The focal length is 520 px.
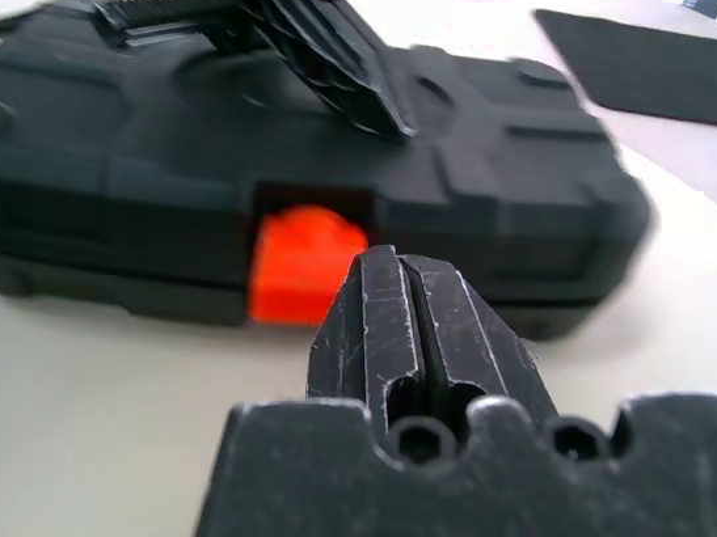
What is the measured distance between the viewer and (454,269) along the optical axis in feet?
0.28

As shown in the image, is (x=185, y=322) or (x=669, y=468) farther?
(x=185, y=322)

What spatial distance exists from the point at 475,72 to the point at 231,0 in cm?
11.2

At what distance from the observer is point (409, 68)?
22.2 cm

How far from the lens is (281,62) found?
0.20m

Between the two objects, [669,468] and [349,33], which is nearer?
[669,468]

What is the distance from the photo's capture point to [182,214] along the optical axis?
5.56 inches

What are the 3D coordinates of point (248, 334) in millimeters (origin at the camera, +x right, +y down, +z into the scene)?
(-39, 24, 189)

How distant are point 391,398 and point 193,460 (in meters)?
0.12

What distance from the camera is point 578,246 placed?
0.536ft

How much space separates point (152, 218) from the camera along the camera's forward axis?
14.2cm

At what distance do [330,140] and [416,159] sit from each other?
0.03 m

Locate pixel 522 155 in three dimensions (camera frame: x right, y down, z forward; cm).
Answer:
(5.8, -4.1, 18.3)

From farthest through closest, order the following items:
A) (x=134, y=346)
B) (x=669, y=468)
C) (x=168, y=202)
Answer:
(x=134, y=346), (x=168, y=202), (x=669, y=468)

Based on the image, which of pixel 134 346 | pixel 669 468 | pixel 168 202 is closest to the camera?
pixel 669 468

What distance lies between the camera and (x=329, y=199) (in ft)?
0.49

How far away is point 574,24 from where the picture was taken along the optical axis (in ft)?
1.63

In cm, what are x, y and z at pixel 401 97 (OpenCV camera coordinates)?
(1.6, -6.4, 19.3)

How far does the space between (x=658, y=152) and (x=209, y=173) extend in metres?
0.32

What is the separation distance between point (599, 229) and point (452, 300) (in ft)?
0.35

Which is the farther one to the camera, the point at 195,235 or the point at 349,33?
the point at 349,33

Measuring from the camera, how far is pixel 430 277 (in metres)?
0.08

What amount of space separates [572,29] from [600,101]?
0.15 m
